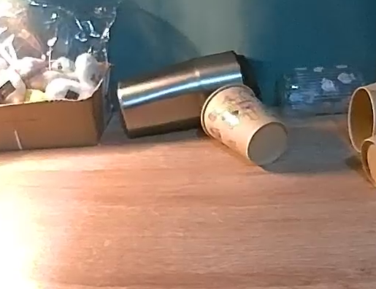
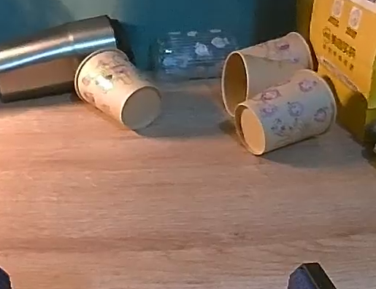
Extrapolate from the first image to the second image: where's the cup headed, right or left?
left
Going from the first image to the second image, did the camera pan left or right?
right
